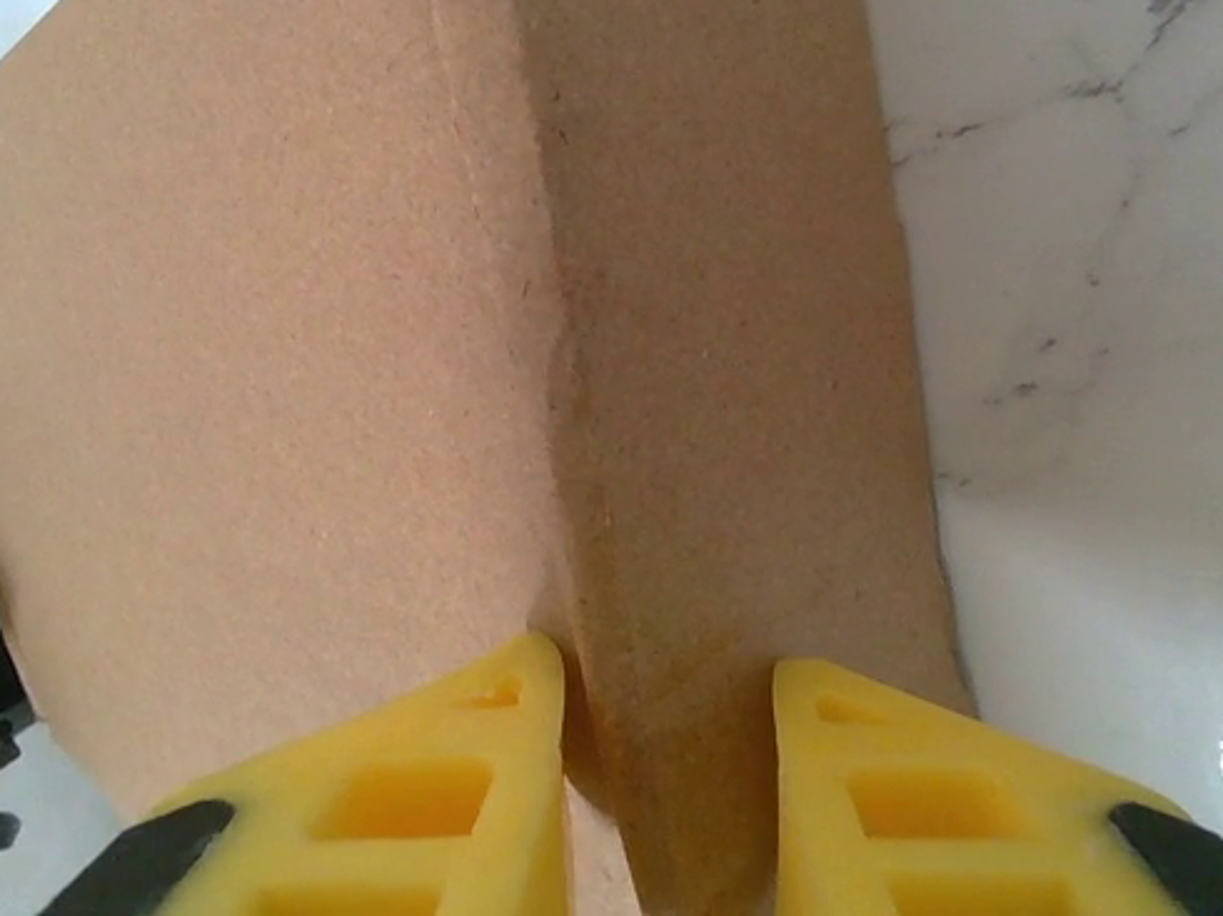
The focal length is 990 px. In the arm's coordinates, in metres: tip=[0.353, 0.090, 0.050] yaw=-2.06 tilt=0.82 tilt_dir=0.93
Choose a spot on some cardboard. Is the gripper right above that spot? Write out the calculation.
Cardboard: at (403, 285)
Spot straight below the gripper: (882, 575)
Gap right in the image ≈ -0.025 m
Gap up in the image ≈ 0.038 m
Image right, in the arm's axes = (cos(yaw), sin(yaw)) = (cos(-2.06), sin(-2.06)) = (-0.470, -0.883)
Image up, in the arm's axes = (-sin(yaw), cos(yaw)) = (0.883, -0.470)
Move = gap right * image right + gap up * image up = -0.025 * (-0.470, -0.883) + 0.038 * (0.883, -0.470) = (0.045, 0.004) m
Goal = tip + move = (0.353, 0.090) + (0.045, 0.004) = (0.398, 0.094) m
Distance to move = sqrt(0.045^2 + 0.004^2) = 0.045 m
Lined up (within 0.02 m)? 0.045 >= 0.02, so no
